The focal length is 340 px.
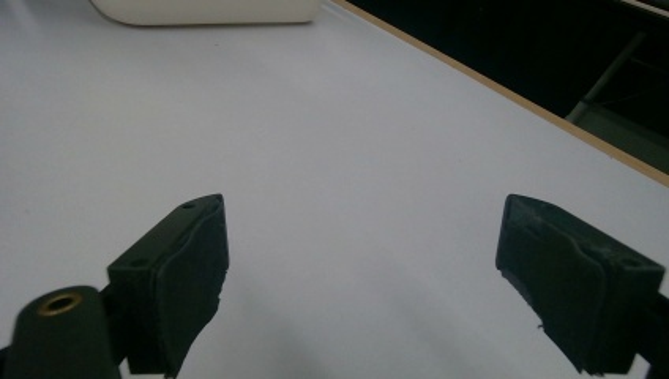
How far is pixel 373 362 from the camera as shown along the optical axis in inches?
5.55

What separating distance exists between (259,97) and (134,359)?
0.765ft

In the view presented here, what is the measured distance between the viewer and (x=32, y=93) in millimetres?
212

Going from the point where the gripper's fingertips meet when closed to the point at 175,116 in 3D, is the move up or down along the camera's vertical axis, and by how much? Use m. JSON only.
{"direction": "up", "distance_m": 0.056}

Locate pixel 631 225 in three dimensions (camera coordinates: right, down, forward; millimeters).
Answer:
(230, 28, 262)

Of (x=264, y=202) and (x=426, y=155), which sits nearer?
(x=264, y=202)

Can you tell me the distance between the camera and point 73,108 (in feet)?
0.69

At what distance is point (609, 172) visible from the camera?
321 mm

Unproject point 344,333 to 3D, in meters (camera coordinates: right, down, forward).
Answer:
(0.005, 0.062, 0.147)

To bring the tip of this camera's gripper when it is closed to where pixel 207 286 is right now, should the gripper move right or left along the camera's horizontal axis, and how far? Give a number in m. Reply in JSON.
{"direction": "left", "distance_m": 0.039}

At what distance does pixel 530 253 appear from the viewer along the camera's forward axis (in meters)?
0.08

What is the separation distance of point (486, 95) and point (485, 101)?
0.02 meters

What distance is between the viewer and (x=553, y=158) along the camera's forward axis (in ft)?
1.03

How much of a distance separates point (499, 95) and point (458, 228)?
25.9 cm

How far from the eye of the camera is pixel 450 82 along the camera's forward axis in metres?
0.39

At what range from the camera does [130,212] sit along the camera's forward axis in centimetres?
16.6

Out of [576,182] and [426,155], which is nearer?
[426,155]

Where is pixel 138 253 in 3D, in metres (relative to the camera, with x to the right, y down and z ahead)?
(-0.038, 0.012, 0.066)

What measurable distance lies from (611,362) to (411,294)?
10.9 cm

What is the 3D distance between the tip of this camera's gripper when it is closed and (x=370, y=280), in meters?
0.07

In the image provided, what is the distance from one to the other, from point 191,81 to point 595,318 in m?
0.28

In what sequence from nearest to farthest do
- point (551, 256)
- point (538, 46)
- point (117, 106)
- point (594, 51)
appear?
1. point (551, 256)
2. point (117, 106)
3. point (594, 51)
4. point (538, 46)

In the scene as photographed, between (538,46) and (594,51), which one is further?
(538,46)

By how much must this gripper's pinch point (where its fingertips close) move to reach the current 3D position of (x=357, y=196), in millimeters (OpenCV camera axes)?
(6, -2, 101)

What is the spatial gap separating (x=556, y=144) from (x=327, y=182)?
0.26 meters

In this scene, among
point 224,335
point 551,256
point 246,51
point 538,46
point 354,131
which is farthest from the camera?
point 538,46

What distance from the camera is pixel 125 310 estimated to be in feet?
0.21
